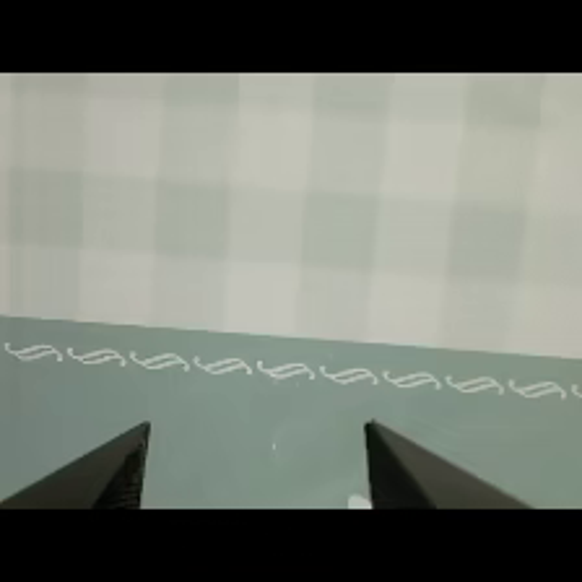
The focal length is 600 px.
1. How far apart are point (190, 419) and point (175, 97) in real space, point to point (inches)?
6.9 inches
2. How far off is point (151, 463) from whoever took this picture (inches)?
13.4 inches
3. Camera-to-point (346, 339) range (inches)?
13.1 inches
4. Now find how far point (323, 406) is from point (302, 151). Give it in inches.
5.5 inches
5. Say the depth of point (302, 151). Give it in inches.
12.5 inches
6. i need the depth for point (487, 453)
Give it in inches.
13.4 inches
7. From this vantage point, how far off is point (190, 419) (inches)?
13.3 inches
